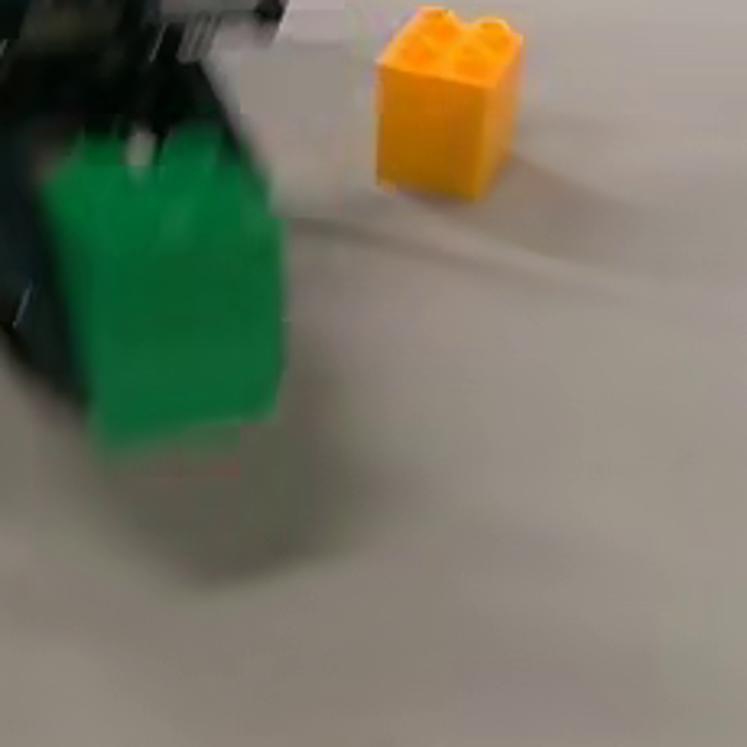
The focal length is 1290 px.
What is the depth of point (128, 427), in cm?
22.5
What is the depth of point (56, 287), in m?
0.222
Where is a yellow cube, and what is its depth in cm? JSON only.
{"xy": [446, 73], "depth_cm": 32.3}
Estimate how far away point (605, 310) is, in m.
0.308
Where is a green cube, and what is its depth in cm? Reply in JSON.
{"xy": [170, 245], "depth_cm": 20.9}
